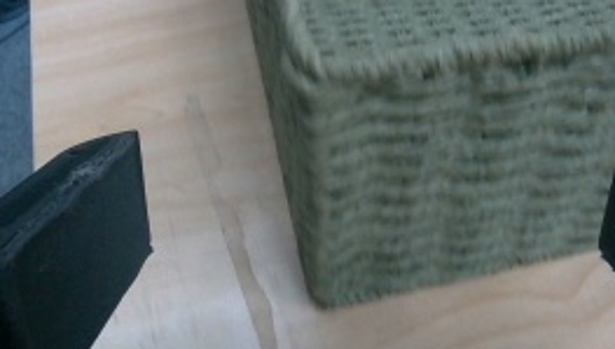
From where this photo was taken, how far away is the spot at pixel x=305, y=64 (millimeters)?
115 millimeters

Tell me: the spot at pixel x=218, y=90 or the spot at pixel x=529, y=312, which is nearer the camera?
the spot at pixel x=529, y=312

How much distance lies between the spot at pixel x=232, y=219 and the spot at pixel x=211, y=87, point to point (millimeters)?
87 millimeters

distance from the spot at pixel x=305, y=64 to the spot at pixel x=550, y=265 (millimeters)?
159 millimeters

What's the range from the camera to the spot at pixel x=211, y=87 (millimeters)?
282 millimeters

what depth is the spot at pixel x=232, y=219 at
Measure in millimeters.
232 millimeters

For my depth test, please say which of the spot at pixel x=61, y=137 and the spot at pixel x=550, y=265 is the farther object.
the spot at pixel x=61, y=137

